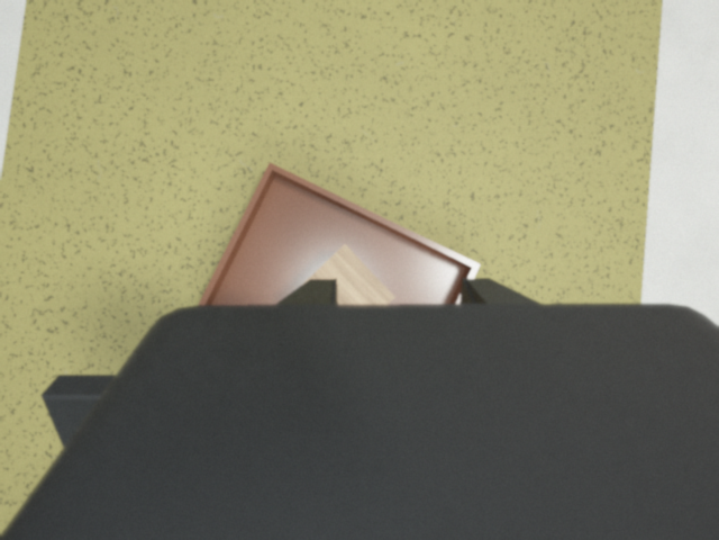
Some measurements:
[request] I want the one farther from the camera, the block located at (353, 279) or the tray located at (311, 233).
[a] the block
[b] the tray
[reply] b
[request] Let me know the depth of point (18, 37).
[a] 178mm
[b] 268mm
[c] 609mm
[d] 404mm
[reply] b
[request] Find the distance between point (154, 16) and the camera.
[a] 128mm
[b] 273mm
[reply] b
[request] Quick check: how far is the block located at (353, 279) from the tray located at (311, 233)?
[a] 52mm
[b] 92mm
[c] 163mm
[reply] a
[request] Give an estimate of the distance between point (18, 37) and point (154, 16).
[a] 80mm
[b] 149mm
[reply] a
